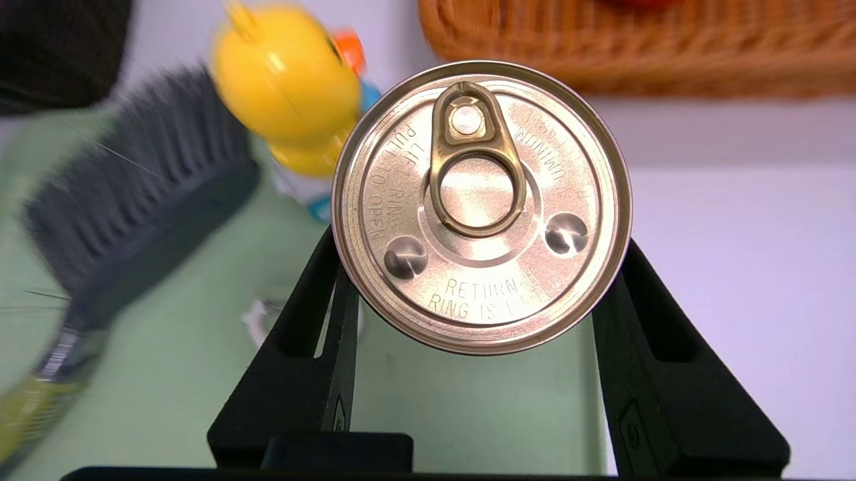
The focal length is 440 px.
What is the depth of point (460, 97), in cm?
10.4
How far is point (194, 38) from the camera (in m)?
0.327
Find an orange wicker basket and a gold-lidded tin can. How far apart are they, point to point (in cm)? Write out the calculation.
Orange wicker basket: at (709, 47), depth ≈ 19.4 cm
Gold-lidded tin can: at (483, 206), depth ≈ 10.0 cm
Gap in the image plane ≈ 13.8 cm
Depth gap = 19.4 - 10.0 = 9.4 cm
Total distance = √(gap in the image plane² + depth gap²) = √(13.8² + 9.4²) = 16.7 cm
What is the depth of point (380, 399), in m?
0.236
